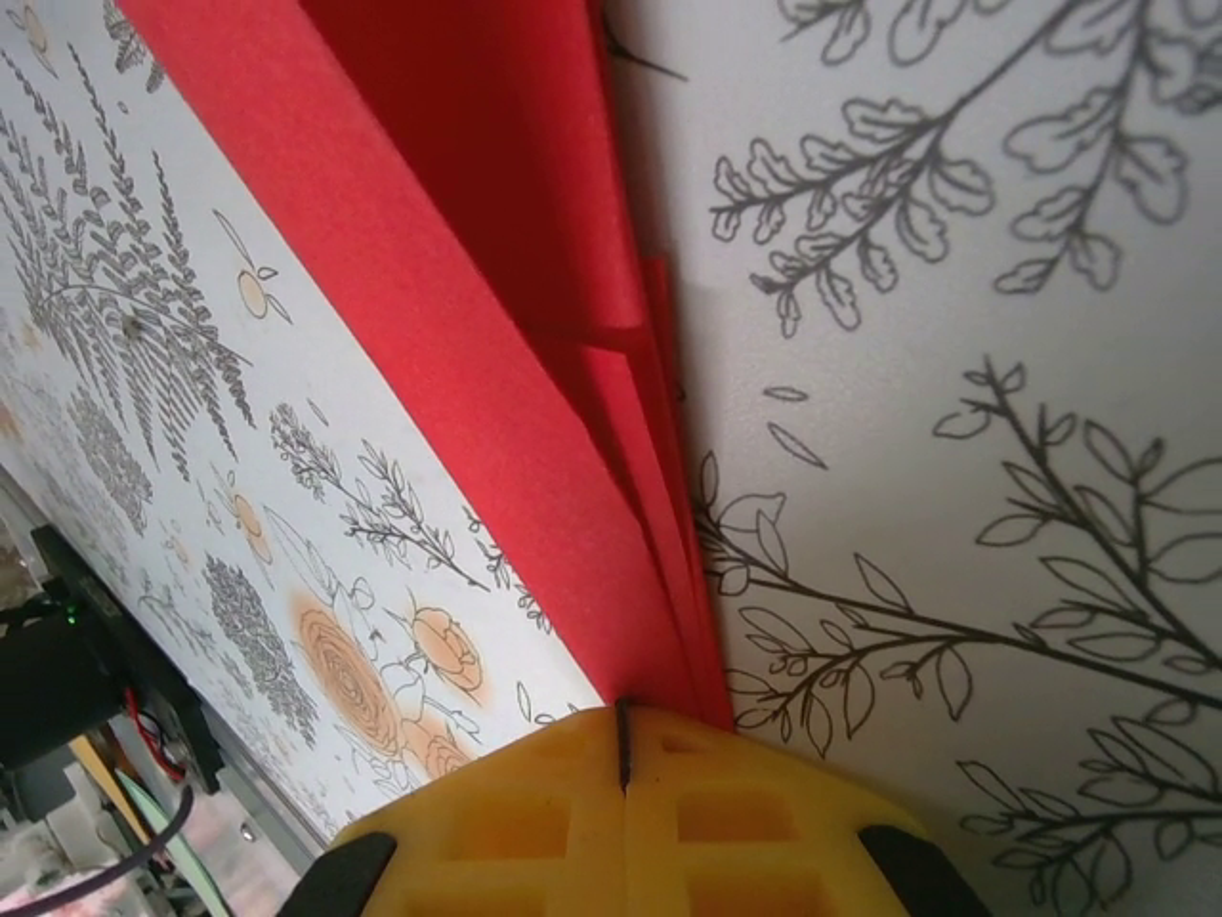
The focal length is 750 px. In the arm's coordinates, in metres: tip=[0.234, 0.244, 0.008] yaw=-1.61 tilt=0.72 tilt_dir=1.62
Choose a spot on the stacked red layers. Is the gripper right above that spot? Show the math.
Stacked red layers: pixel (478, 249)
Where the gripper would land: (637, 731)
Gap right in the picture ≈ -0.009 m
Gap up in the picture ≈ 0.061 m
Picture right, in the arm's axes = (cos(yaw), sin(yaw)) = (cos(-1.61), sin(-1.61)) = (-0.039, -0.999)
Picture up, in the arm's axes = (-sin(yaw), cos(yaw)) = (0.999, -0.039)
Move = gap right × picture right + gap up × picture up = -0.009 × (-0.039, -0.999) + 0.061 × (0.999, -0.039) = (0.061, 0.007) m
Goal = tip + move = (0.234, 0.244) + (0.061, 0.007) = (0.295, 0.251) m
Length of the move = √(0.061² + 0.007²) = 0.061 m
Lined up (within 0.02 m)? 0.061 ≥ 0.02, so no
